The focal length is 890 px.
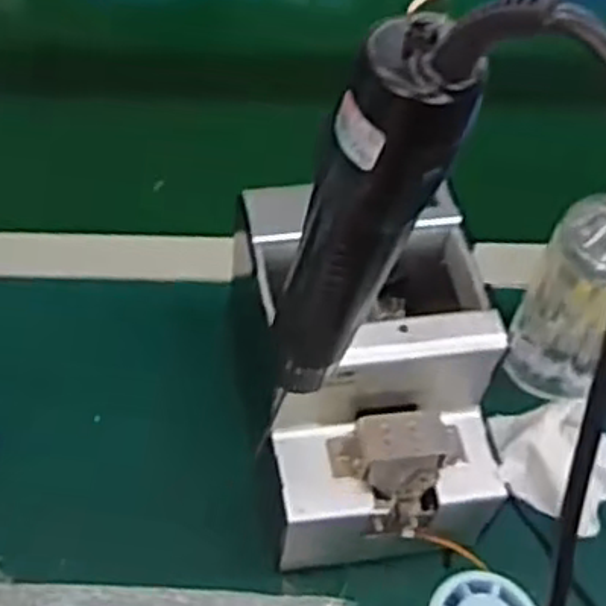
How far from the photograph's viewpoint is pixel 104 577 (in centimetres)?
52.6

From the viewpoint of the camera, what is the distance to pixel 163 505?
55.8 centimetres

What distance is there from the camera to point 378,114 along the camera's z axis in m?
0.270

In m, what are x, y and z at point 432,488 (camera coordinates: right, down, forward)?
(0.069, 0.100, 0.495)

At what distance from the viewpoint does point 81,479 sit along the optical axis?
0.557 m

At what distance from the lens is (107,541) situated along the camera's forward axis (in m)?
0.538

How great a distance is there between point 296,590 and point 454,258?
217 millimetres

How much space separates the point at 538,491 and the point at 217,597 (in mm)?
211

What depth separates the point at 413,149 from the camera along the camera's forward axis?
0.896 ft

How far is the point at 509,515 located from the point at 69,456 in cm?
28.2

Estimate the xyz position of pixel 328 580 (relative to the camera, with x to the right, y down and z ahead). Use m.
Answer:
(0.014, 0.166, 0.540)

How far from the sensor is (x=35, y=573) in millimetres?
528

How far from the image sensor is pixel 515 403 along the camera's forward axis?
0.644 metres

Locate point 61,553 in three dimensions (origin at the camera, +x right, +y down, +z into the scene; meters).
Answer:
(-0.147, 0.152, 0.532)

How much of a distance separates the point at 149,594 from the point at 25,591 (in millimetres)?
74

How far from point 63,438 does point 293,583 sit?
17.9cm

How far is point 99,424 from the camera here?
584mm

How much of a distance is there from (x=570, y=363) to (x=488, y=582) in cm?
17.7
